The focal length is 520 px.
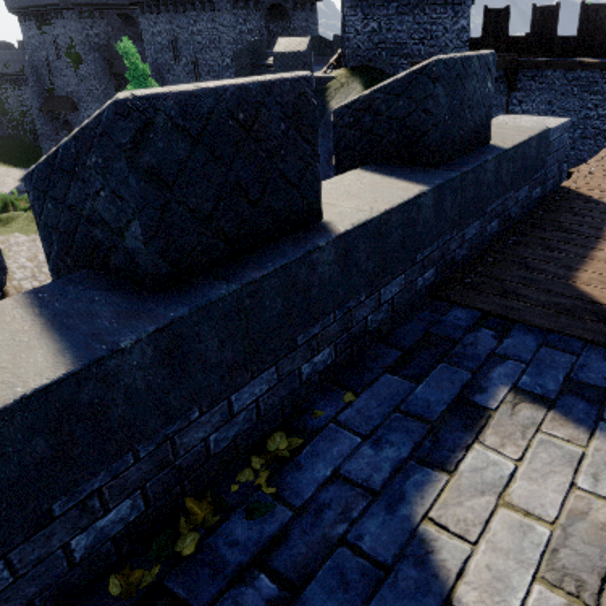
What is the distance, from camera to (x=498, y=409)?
3321 millimetres

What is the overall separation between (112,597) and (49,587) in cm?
26

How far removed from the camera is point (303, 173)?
3326 millimetres

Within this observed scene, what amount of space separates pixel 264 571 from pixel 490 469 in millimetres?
1294

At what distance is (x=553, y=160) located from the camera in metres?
6.67

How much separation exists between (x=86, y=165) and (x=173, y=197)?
0.48 metres

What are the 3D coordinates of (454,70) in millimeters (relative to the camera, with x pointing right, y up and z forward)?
(1406, 2163, 4474)

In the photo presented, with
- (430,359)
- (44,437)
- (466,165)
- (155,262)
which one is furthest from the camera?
(466,165)

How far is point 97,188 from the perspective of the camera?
8.97 ft

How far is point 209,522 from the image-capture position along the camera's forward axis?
9.18 ft

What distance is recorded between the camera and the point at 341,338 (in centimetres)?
370

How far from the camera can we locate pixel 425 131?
458 centimetres

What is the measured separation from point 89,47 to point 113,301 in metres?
53.9

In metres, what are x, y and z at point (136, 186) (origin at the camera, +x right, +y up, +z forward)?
(-0.78, 0.56, 2.53)

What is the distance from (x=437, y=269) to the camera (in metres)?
4.63

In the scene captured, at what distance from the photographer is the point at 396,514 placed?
106 inches

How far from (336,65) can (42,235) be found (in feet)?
82.2

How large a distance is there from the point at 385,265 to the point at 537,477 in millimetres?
1777

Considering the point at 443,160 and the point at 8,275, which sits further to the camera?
the point at 8,275

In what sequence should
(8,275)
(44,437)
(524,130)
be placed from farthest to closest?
(8,275)
(524,130)
(44,437)

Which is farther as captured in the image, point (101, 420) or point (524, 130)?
point (524, 130)

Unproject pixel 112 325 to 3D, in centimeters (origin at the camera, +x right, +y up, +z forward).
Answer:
(-86, -9, 253)

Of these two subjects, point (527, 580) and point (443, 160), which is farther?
point (443, 160)
